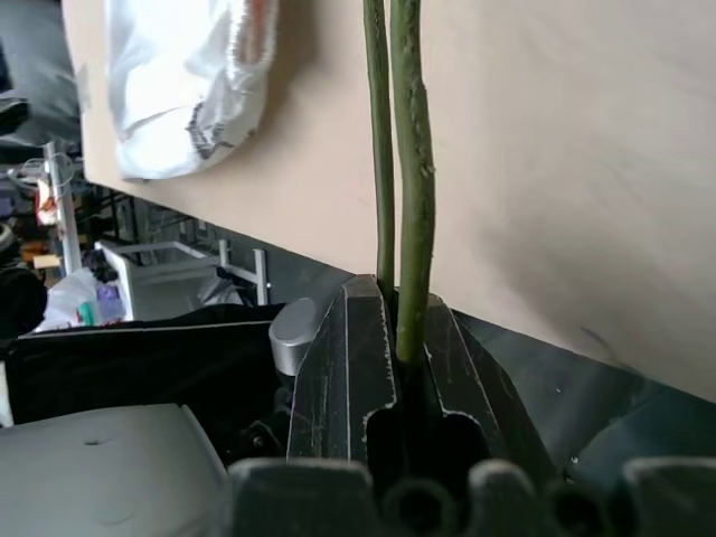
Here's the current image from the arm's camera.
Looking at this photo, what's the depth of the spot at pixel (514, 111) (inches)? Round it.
4
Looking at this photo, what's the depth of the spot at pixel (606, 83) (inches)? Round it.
4
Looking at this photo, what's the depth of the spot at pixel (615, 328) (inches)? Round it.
4
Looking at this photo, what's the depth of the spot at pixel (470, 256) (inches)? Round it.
5
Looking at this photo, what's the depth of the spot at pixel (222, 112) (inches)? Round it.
8
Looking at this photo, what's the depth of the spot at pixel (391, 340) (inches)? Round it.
3
